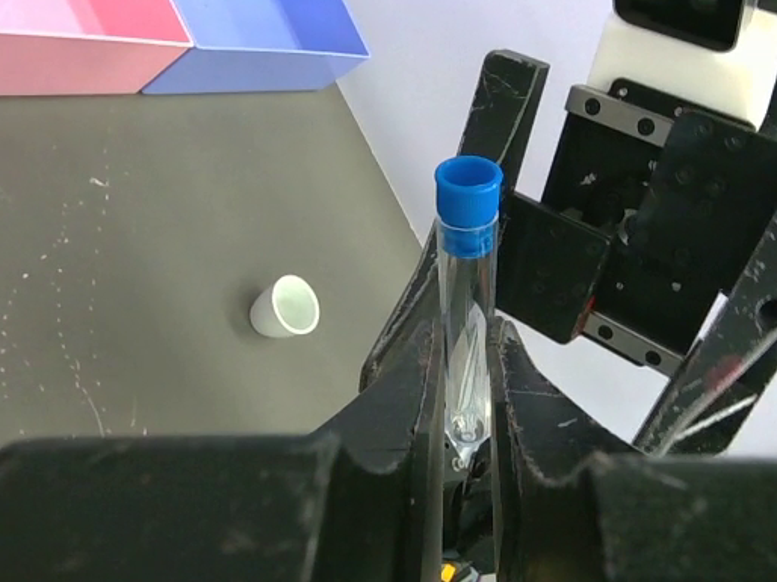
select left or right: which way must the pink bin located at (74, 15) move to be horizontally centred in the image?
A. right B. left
A
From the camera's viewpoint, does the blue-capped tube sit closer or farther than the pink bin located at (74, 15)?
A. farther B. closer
B
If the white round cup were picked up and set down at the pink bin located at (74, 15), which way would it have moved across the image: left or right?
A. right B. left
B
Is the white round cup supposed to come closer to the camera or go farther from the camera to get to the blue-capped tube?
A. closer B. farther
A
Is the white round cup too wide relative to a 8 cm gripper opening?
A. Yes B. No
B
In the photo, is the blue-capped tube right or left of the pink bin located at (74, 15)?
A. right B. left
A
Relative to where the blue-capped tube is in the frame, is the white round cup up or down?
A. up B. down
B
